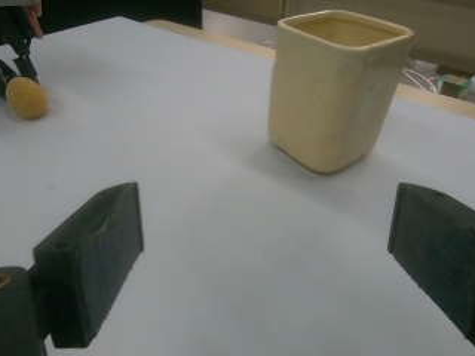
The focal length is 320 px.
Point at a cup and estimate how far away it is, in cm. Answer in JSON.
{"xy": [342, 51], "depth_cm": 20.8}
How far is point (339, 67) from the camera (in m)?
0.21
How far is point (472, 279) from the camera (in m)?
0.07
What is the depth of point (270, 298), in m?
0.19
